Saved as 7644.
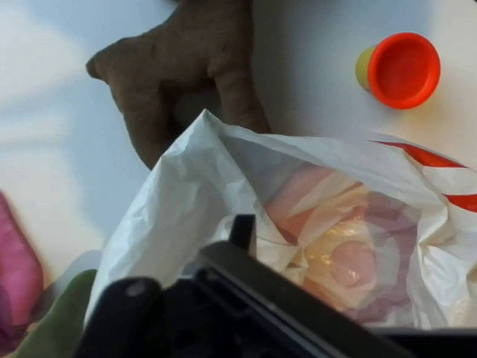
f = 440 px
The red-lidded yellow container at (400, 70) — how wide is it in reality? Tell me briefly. Probably around 0.053m.
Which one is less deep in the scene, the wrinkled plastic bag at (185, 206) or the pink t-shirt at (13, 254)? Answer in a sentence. The wrinkled plastic bag is in front.
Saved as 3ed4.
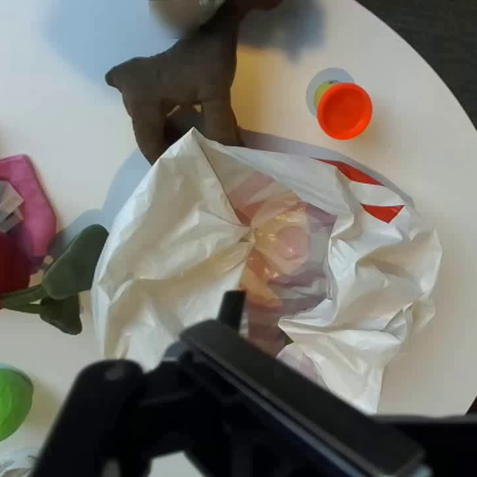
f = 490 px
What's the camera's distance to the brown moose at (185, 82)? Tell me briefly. 0.410m.
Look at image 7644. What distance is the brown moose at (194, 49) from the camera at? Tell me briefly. Close to 0.275m.
